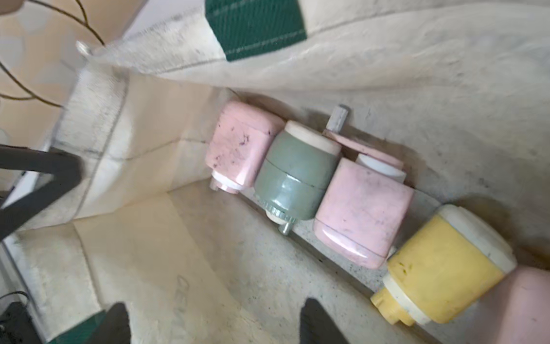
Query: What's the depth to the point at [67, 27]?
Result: 45.2 cm.
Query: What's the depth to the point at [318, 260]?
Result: 32.0 cm.
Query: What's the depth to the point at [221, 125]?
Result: 29.6 cm.
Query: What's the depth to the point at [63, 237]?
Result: 19.7 cm.
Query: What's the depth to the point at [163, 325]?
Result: 21.4 cm.
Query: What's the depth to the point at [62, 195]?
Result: 18.0 cm.
